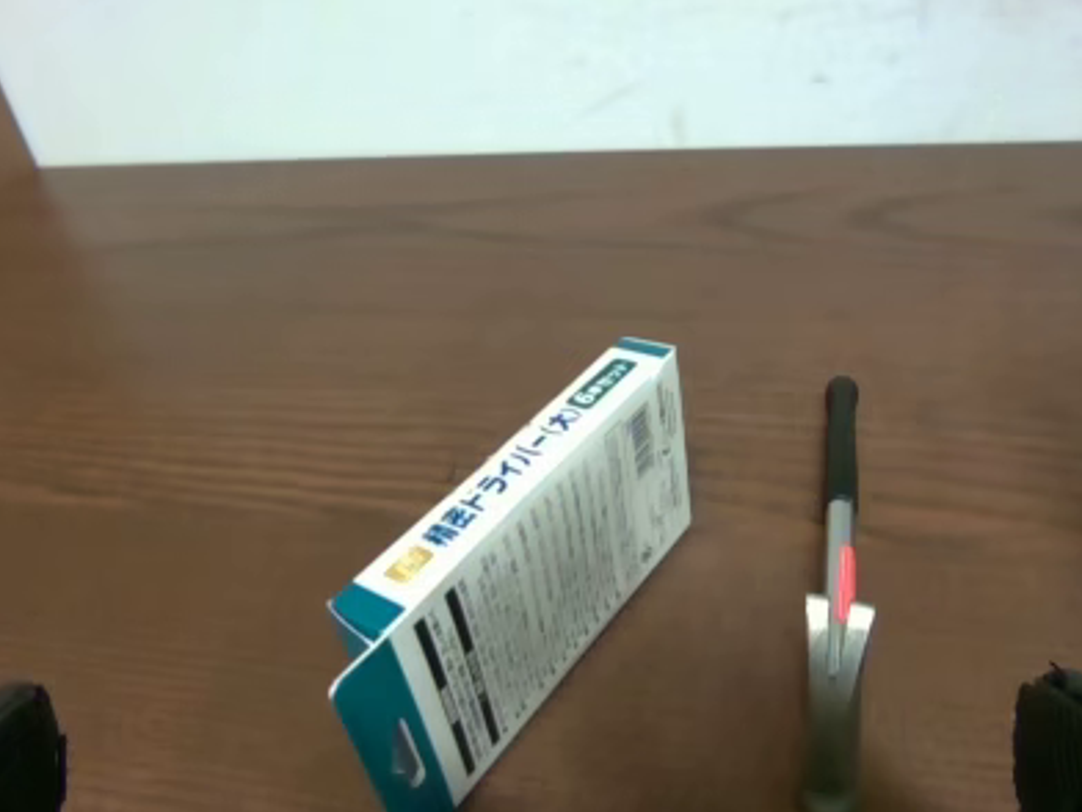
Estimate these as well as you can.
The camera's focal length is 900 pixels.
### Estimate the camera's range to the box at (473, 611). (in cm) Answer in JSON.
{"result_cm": 23.0}

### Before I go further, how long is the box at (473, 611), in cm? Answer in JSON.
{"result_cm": 14.5}

